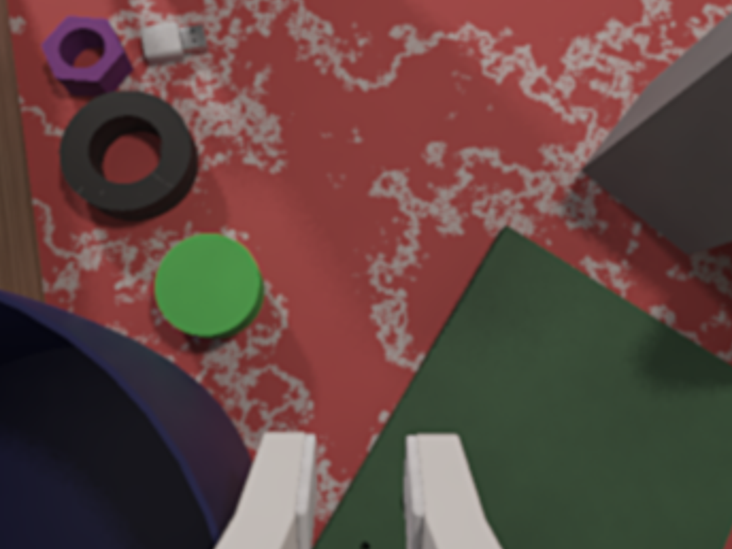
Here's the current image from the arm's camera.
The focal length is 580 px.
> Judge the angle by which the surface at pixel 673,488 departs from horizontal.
0°
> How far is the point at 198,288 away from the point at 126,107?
0.091 meters
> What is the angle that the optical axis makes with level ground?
79°
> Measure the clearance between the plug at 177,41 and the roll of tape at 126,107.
0.023 meters
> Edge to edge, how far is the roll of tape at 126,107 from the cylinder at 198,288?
0.024 meters
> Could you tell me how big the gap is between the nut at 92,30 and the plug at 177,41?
0.008 meters
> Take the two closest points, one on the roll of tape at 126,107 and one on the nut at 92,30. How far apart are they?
0.009 meters
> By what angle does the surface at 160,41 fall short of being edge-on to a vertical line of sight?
88°
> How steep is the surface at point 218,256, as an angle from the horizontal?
0°
